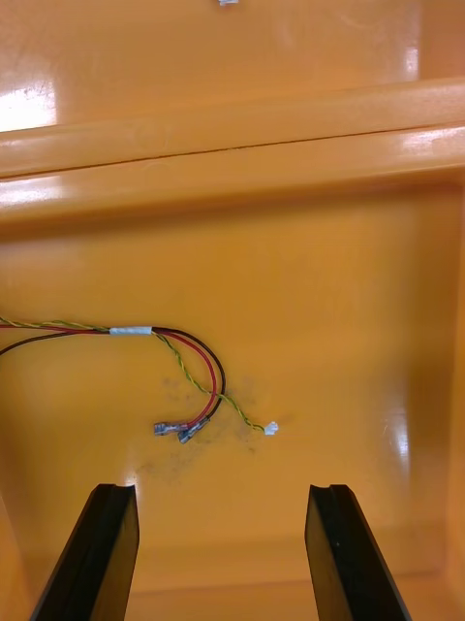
<question>is point (173, 471) behind point (387, 256) depth-wise
(yes/no)</question>
<answer>yes</answer>
<question>Point (281, 321) farther than point (85, 197) by? In centimeters, please. A rough figure will do. Spell it out.</question>
<answer>eight centimetres</answer>
<question>Taking 32 centimetres as the threshold, is point (167, 121) beyond it from the camera? (yes/no)</question>
<answer>no</answer>
<question>Okay, point (150, 565) versus point (356, 273): which one's closer to the camera?</question>
<answer>point (356, 273)</answer>
<question>Between point (150, 565) and point (167, 121), what's the distance? In centimeters, please. A rough figure will do. Spell it out.</question>
<answer>twenty-eight centimetres</answer>
